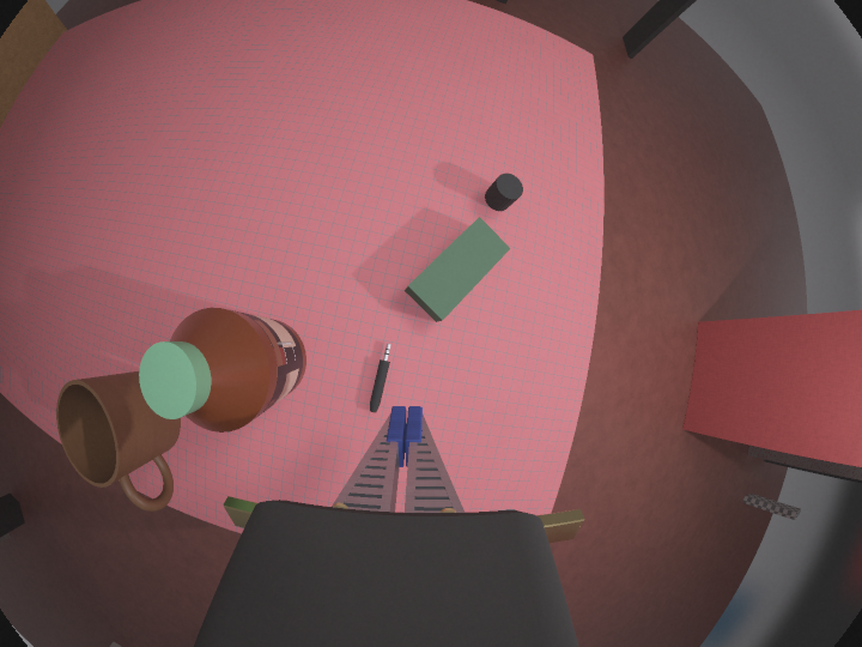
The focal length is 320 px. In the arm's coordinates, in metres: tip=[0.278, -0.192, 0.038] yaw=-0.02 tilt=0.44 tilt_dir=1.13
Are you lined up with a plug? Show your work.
Plug: pixel (380, 381)
Where the gripper would land: (393, 391)
Error right in the picture ≈ -0.011 m
Error up in the picture ≈ 0.010 m
Picture right, in the arm's axes = (cos(yaw), sin(yaw)) = (cos(-0.02), sin(-0.02)) = (1.000, -0.020)
Picture up, in the arm's axes = (-sin(yaw), cos(yaw)) = (0.020, 1.000)
Move = error right · picture right + error up · picture up = -0.011 · (1.000, -0.020) + 0.010 · (0.020, 1.000) = (-0.011, 0.010) m
Goal = tip + move = (0.278, -0.192) + (-0.011, 0.010) = (0.267, -0.182) m
Length of the move = √((-0.011)² + 0.010²) = 0.015 m
Lined up (within 0.02 m)? 0.015 < 0.02, so yes
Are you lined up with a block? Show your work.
Block: pixel (457, 270)
Where the gripper would land: (393, 391)
Error right in the picture ≈ 0.045 m
Error up in the picture ≈ 0.096 m
Picture right, in the arm's axes = (cos(yaw), sin(yaw)) = (cos(-0.02), sin(-0.02)) = (1.000, -0.020)
Picture up, in the arm's axes = (-sin(yaw), cos(yaw)) = (0.020, 1.000)
Move = error right · picture right + error up · picture up = 0.045 · (1.000, -0.020) + 0.096 · (0.020, 1.000) = (0.047, 0.095) m
Goal = tip + move = (0.278, -0.192) + (0.047, 0.095) = (0.325, -0.097) m
Length of the move = √(0.047² + 0.095²) = 0.106 m
Lined up (within 0.02 m)? 0.106 ≥ 0.02, so no
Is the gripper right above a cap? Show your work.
Cap: pixel (503, 192)
Where the gripper would land: (393, 391)
Error right in the picture ≈ 0.085 m
Error up in the picture ≈ 0.166 m
Picture right, in the arm's axes = (cos(yaw), sin(yaw)) = (cos(-0.02), sin(-0.02)) = (1.000, -0.020)
Picture up, in the arm's axes = (-sin(yaw), cos(yaw)) = (0.020, 1.000)
Move = error right · picture right + error up · picture up = 0.085 · (1.000, -0.020) + 0.166 · (0.020, 1.000) = (0.088, 0.164) m
Goal = tip + move = (0.278, -0.192) + (0.088, 0.164) = (0.366, -0.028) m
Length of the move = √(0.088² + 0.164²) = 0.186 m
Lined up (within 0.02 m)? 0.186 ≥ 0.02, so no
